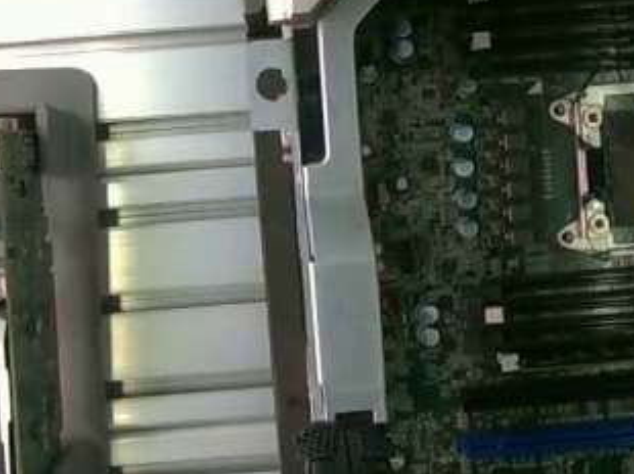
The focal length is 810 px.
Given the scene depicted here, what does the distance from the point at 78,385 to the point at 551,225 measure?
0.224m

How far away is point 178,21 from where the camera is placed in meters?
0.363

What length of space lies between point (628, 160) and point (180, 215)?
7.92 inches

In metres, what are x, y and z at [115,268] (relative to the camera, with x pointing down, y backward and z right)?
(0.014, -0.370, -0.093)

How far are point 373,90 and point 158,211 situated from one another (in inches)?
4.40

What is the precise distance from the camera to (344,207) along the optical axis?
214 millimetres

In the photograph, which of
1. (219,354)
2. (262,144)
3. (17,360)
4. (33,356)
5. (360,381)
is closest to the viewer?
(360,381)

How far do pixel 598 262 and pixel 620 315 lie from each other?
0.025 metres

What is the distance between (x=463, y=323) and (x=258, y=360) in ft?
0.309

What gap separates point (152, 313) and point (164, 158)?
0.235 ft

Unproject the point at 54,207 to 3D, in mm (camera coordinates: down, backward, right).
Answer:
(-14, -361, -119)

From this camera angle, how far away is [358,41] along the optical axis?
1.144 feet

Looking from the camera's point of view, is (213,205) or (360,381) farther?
(213,205)

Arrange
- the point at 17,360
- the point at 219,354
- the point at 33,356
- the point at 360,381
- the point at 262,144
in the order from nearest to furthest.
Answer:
the point at 360,381
the point at 17,360
the point at 33,356
the point at 262,144
the point at 219,354

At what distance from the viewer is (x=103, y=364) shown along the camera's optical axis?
1.219 ft

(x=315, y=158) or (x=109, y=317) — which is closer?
(x=315, y=158)

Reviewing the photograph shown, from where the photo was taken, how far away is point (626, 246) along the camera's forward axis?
1.171ft

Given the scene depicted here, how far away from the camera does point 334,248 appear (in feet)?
0.673

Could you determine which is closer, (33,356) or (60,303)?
(33,356)

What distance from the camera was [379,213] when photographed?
35.3 cm

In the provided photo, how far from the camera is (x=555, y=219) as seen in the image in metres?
0.356

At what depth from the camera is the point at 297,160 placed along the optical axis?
0.722 ft

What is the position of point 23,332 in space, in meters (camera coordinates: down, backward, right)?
(0.035, -0.299, -0.110)
